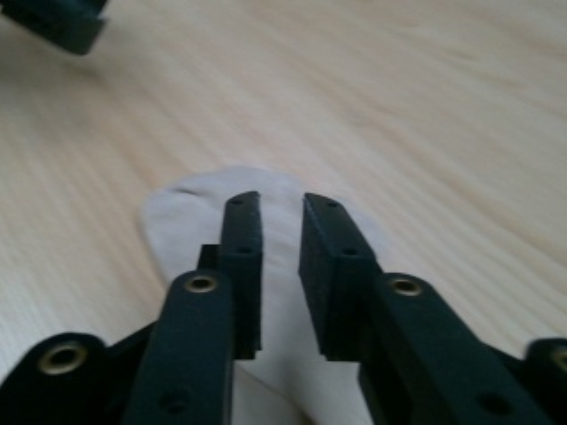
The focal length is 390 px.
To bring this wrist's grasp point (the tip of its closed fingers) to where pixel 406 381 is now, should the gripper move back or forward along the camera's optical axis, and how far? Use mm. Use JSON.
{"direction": "back", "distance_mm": 54}

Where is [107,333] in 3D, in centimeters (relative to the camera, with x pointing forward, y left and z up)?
(14.1, 6.7, -4.6)

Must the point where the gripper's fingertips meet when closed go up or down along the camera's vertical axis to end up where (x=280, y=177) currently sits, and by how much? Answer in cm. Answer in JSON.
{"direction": "up", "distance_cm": 2.4}

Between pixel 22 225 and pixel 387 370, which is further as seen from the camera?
pixel 22 225

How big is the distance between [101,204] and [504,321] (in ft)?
0.597

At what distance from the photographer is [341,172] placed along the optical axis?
0.663ft

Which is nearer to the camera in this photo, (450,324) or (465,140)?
(450,324)

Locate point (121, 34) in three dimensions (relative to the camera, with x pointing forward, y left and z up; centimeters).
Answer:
(24.6, 10.8, 11.8)

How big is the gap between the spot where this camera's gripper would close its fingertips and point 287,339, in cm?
5.6

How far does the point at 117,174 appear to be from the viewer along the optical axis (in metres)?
0.183

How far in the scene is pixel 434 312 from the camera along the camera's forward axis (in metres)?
0.066

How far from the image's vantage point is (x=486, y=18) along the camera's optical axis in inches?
12.19

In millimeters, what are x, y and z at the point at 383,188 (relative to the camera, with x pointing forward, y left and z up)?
(199, -50, 12)

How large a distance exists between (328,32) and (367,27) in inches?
1.23

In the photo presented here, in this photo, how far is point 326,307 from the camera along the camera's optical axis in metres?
0.080

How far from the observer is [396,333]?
63mm

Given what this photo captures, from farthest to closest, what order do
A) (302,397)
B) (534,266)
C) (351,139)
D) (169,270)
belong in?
(351,139)
(534,266)
(169,270)
(302,397)

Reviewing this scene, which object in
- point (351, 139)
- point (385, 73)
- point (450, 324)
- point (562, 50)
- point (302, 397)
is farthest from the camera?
point (562, 50)

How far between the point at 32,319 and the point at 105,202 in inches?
2.29

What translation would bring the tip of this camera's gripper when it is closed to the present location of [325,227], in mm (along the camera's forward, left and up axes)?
(-25, -11, 3)

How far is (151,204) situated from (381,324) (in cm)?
13.5

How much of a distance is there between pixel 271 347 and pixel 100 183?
111 mm

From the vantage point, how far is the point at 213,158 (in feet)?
0.643

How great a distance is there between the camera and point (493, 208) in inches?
7.95

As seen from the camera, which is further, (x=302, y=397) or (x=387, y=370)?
(x=302, y=397)

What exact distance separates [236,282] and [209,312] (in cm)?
1.4

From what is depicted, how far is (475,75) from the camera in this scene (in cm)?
26.6
